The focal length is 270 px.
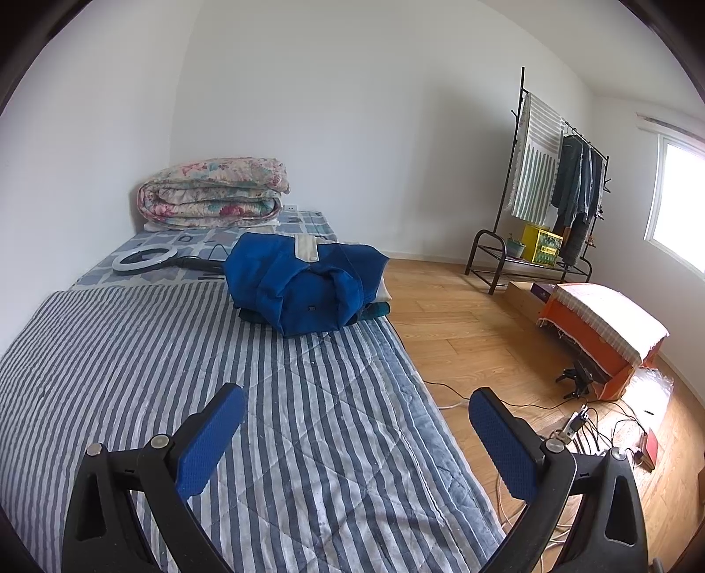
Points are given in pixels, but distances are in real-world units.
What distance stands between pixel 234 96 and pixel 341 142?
758mm

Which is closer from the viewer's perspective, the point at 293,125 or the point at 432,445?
the point at 432,445

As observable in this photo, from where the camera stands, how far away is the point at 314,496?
244mm

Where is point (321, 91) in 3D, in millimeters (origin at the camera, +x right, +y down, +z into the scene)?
(-202, -1300, 1282)

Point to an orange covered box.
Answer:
(604, 326)

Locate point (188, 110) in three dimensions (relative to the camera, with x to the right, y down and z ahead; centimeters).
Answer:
(-101.1, -118.2, 110.5)

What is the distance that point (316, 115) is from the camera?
136.4 cm

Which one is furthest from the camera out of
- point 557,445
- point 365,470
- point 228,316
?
point 228,316

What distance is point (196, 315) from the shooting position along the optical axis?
0.523 metres

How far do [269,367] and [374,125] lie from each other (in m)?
1.650

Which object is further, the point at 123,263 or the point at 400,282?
the point at 400,282

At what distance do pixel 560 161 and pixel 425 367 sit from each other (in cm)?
191.5

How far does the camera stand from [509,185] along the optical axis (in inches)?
58.99

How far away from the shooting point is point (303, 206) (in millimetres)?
1658

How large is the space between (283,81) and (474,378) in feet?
6.114

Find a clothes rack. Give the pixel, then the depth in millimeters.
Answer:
(551,185), 1511 millimeters

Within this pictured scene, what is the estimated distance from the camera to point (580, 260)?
1965 millimetres

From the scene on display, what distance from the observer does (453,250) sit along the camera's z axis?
6.792ft

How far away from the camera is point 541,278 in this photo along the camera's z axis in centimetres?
200.6
